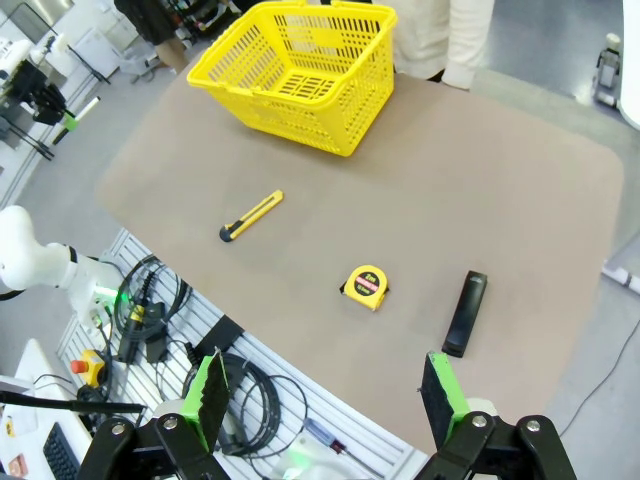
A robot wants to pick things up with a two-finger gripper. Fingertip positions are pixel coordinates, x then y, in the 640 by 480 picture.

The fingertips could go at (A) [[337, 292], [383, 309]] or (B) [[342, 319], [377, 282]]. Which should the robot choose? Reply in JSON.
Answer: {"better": "A", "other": "finger_hits_object"}

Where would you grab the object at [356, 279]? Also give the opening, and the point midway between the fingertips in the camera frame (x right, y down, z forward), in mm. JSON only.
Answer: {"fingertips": [[346, 303], [389, 271]], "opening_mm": 83, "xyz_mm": [72, 61, 550]}

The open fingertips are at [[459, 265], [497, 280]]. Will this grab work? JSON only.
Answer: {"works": false, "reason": "off_balance"}

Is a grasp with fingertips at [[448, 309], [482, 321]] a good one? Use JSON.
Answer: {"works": true}

